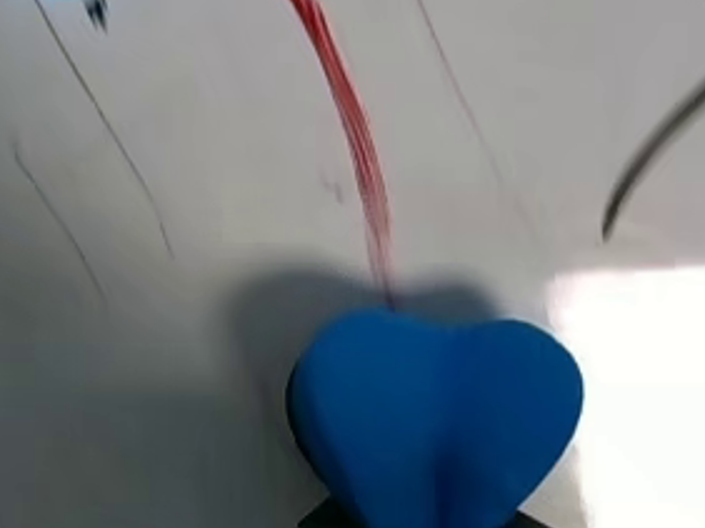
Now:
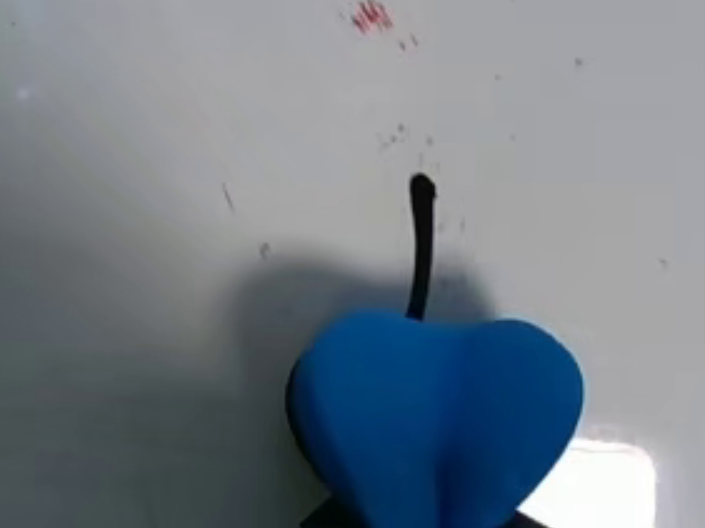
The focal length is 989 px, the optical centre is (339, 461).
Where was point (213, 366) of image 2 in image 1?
moved
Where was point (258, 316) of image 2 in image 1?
moved
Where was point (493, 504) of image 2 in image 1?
on the gripper
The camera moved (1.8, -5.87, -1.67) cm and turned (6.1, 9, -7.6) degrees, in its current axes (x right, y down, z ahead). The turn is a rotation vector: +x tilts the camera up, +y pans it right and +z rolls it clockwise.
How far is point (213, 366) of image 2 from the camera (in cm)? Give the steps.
Same point in image 1: it moved, so can't triangulate
Depth ≈ 13.4 cm
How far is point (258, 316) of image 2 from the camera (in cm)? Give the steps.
Same point in image 1: it moved, so can't triangulate
Depth ≈ 13.3 cm
